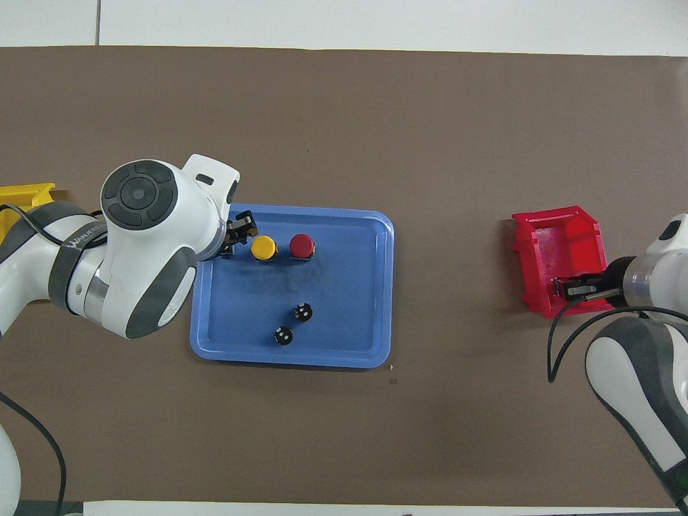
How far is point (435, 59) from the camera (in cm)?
89.2
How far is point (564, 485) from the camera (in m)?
0.812
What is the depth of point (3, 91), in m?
0.888
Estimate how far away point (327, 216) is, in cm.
84.5
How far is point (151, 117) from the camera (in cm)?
88.5
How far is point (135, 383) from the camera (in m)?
0.837
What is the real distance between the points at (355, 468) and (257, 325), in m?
0.287
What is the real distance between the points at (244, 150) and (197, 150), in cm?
8.5
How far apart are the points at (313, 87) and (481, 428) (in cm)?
66.1
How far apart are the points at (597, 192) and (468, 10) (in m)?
0.408
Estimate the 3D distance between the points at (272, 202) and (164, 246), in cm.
41.0
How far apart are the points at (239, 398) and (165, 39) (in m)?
0.662
